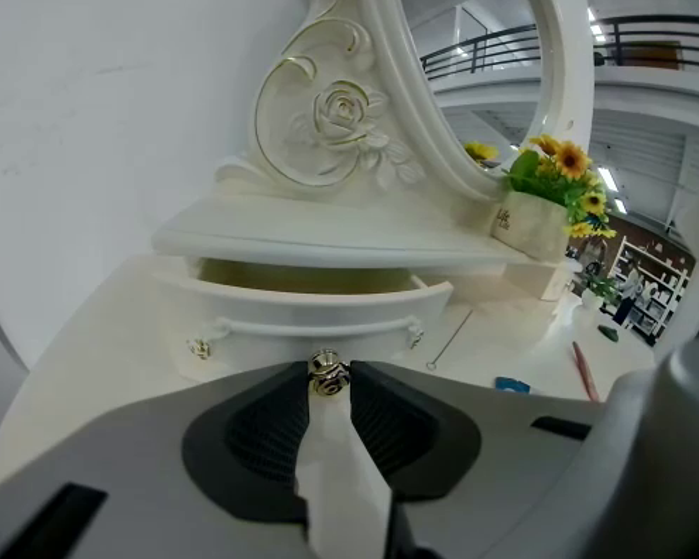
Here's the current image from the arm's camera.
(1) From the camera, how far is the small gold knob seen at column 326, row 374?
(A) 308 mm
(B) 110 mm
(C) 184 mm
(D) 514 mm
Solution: B
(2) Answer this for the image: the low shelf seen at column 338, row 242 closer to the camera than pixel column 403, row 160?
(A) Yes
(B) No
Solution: A
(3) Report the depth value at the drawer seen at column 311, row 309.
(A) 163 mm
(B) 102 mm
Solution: B
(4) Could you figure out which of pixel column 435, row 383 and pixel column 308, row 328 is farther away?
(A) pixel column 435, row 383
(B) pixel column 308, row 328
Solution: B
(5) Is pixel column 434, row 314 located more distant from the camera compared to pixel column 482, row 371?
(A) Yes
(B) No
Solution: B
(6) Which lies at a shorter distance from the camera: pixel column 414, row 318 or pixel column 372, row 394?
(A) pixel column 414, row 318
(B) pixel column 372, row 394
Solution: B
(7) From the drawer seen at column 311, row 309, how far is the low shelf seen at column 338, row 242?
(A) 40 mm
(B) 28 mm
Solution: A
